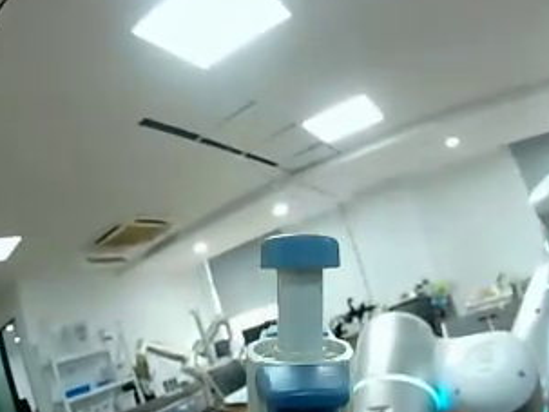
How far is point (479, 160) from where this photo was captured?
4839 millimetres

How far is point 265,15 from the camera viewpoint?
1814 mm

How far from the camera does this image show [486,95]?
3.376 metres

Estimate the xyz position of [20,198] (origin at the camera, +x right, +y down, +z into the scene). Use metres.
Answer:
(-2.012, -0.199, 2.620)

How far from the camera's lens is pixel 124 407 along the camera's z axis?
417.2 cm

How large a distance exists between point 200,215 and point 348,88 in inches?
101.97

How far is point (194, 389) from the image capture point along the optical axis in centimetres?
321.7

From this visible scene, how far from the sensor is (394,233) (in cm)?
522.7

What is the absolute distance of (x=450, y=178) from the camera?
16.343 ft

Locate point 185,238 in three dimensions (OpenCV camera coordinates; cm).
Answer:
(-114.6, 39.2, 490.6)

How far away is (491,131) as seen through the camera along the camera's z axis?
4.133m

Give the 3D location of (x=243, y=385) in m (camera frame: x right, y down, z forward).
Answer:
(-0.215, 1.171, 2.336)

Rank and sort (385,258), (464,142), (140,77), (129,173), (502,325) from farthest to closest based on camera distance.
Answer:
1. (385,258)
2. (464,142)
3. (129,173)
4. (140,77)
5. (502,325)

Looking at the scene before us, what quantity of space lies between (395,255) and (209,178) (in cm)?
287.7

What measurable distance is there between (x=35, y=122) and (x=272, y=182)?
9.234ft

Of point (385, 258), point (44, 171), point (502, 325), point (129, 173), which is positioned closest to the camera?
point (502, 325)

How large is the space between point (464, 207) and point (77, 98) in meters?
4.697

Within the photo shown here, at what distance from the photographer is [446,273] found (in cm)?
479.1

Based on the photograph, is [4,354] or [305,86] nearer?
[305,86]

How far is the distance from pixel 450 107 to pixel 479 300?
1940 mm

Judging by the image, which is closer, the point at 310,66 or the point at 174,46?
the point at 174,46

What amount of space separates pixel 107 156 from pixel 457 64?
9.034 feet

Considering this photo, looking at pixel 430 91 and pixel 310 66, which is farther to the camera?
pixel 430 91
